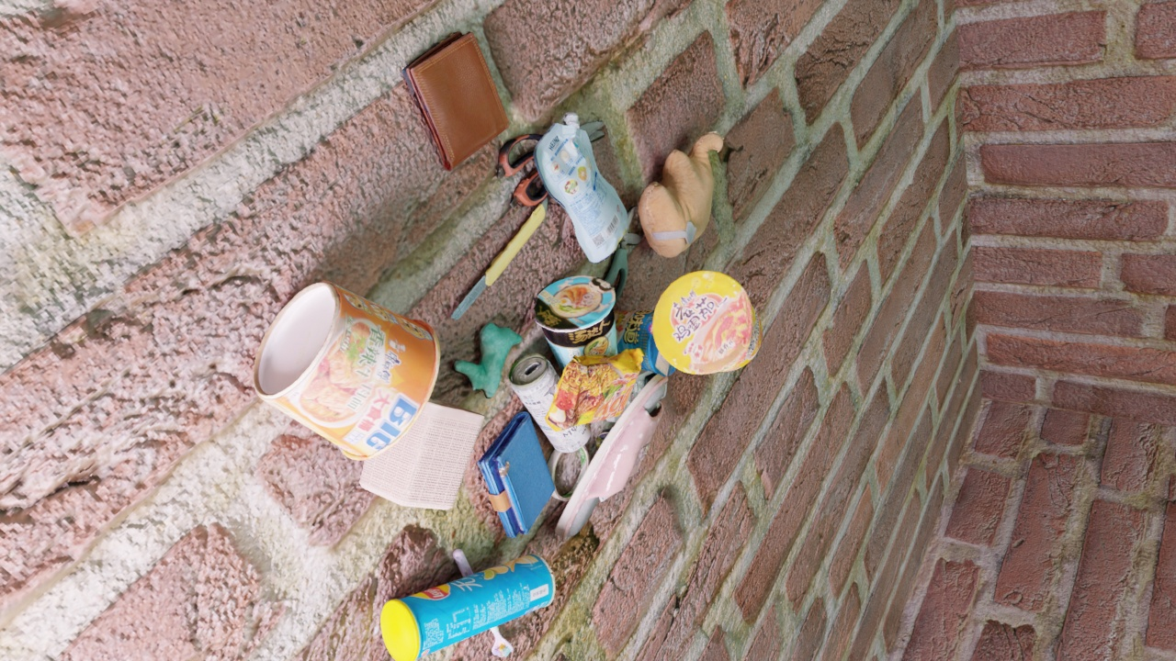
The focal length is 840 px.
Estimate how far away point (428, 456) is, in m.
0.870
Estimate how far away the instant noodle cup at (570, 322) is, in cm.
111.5
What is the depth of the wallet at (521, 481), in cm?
108.9
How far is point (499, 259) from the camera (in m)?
1.019
